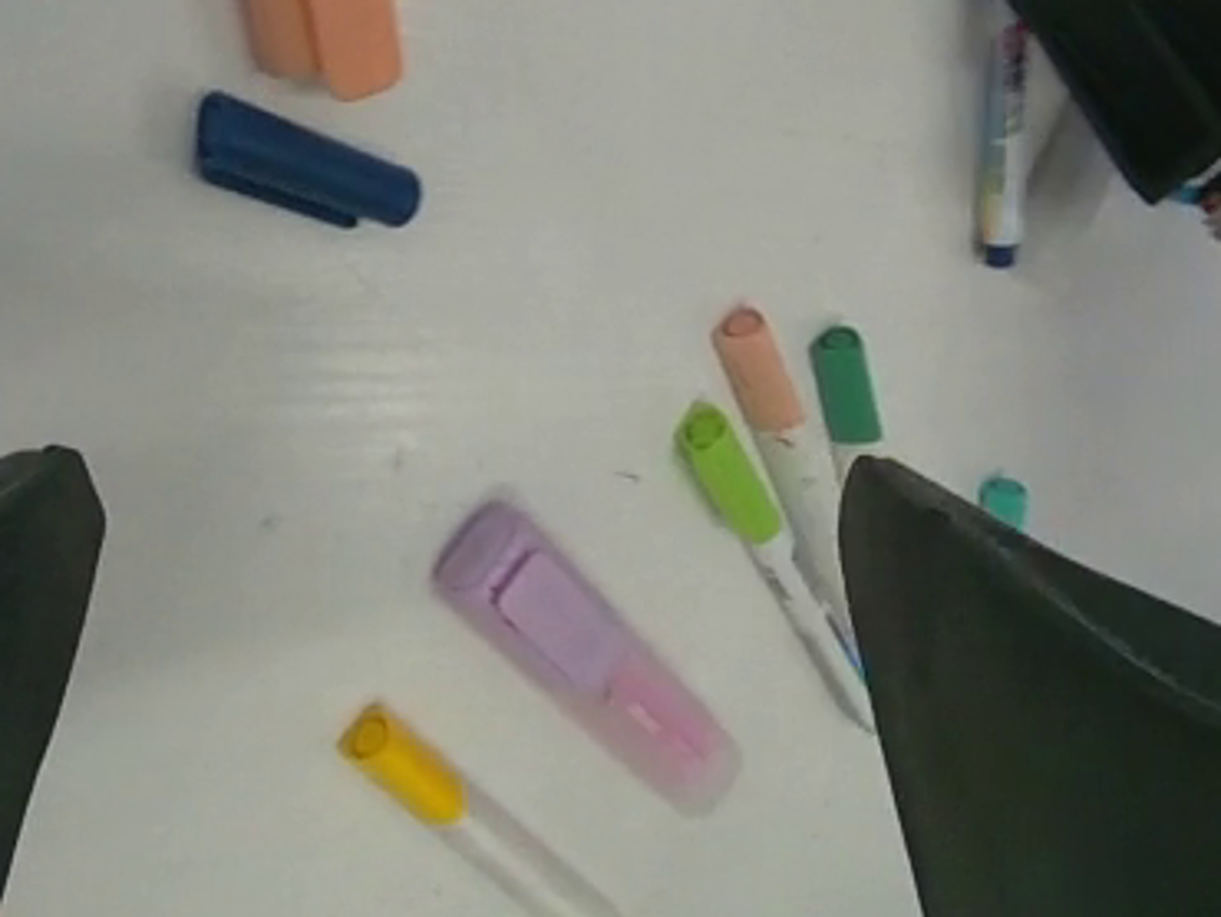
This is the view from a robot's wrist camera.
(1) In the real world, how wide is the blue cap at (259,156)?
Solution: ~14 mm.
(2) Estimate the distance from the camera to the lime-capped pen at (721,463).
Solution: ~296 mm.
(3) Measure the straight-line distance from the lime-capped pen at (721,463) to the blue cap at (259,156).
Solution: ~140 mm.
